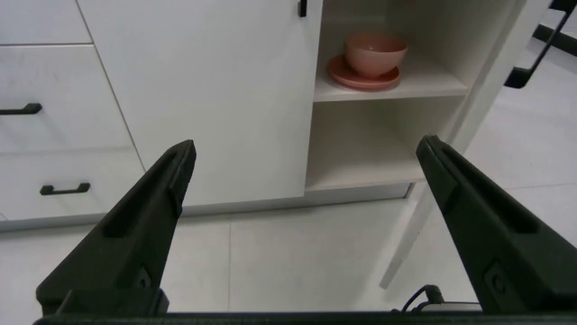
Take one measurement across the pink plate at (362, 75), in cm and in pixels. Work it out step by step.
Physical span: about 17.4 cm
Edge pixels: (326, 67), (398, 84)
Span in pixels = sqrt((398 - 326)^2 + (84 - 67)^2) = 74 px
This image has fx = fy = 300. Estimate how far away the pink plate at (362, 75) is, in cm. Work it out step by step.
Depth = focal length * physical span / span in pixels = 300 * 17.4 / 74 = 70.5 cm
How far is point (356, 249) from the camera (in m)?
0.819
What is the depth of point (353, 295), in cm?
73.1
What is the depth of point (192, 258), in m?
0.787
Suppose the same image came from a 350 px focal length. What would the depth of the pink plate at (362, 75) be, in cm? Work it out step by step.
Depth = focal length * physical span / span in pixels = 350 * 17.4 / 74 = 82.3 cm
